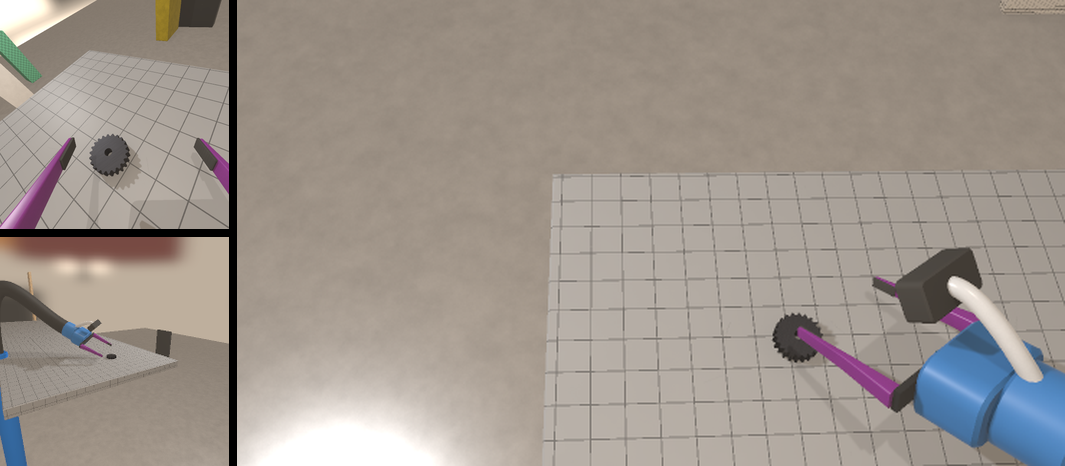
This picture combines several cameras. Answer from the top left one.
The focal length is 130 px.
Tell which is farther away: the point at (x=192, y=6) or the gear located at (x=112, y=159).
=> the point at (x=192, y=6)
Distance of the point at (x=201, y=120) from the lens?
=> 13.6 centimetres
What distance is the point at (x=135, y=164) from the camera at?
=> 12.8 centimetres
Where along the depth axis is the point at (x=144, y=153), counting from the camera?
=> 13.2 centimetres
